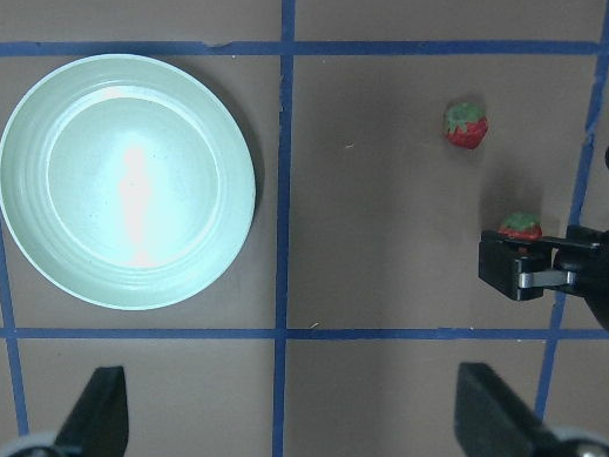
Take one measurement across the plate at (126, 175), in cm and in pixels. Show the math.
Physical size ≈ 19.8 cm
Opposite edges: (125, 55), (125, 308)
Size in pixels = 308 − 55 = 253 px
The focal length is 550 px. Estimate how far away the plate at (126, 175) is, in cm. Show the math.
Depth = focal length × physical size / size in pixels = 550 × 19.8 / 253 = 43.0 cm
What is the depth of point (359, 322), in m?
0.48
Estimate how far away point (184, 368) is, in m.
0.50
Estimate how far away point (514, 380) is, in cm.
49.7
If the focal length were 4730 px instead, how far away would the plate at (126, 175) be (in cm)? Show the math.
Depth = focal length × physical size / size in pixels = 4730 × 19.8 / 253 = 370.2 cm
